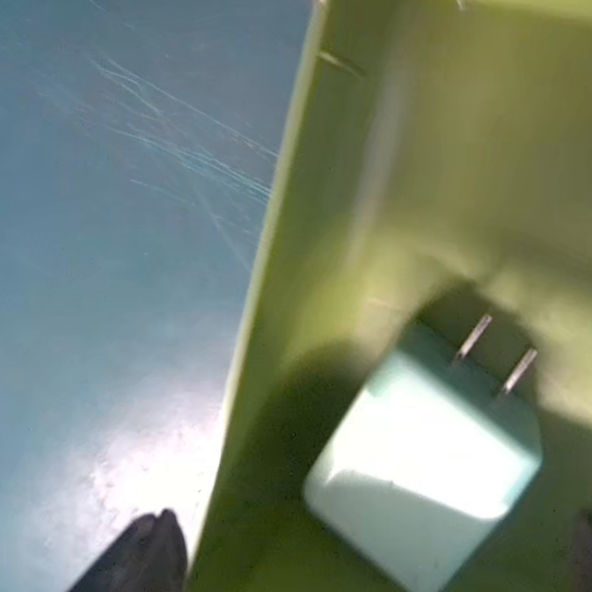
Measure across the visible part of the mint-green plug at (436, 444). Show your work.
Actual size ≈ 4.5 cm
Edges: (364, 387), (514, 505)
Apparent size = √((514 - 364)² + (505 - 387)²) = 191 px
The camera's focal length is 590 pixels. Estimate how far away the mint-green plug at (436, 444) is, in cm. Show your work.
Distance from the camera = focal length · actual size / apparent size = 590 · 4.5 / 191 = 13.9 cm
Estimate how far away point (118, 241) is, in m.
0.254
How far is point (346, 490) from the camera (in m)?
0.149
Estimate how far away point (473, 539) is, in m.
0.145
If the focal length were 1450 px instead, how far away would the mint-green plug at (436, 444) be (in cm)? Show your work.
Distance from the camera = focal length · actual size / apparent size = 1450 · 4.5 / 191 = 34.2 cm
